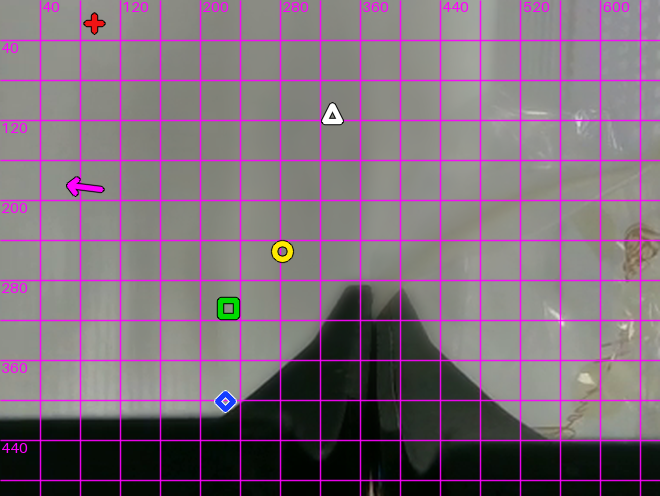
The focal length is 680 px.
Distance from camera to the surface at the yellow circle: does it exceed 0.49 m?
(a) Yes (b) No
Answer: b
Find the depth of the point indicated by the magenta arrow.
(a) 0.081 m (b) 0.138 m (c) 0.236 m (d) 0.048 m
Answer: c
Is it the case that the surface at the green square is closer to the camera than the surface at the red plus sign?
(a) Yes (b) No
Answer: b
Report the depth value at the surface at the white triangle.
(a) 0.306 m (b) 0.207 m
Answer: a
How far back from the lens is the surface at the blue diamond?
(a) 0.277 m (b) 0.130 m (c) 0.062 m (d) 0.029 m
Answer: a
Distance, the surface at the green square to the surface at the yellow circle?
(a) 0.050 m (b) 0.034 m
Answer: b
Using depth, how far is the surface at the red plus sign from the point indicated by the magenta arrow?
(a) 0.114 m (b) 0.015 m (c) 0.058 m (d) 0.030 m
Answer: c
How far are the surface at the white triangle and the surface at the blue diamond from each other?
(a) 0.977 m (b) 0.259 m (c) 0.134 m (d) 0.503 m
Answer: c
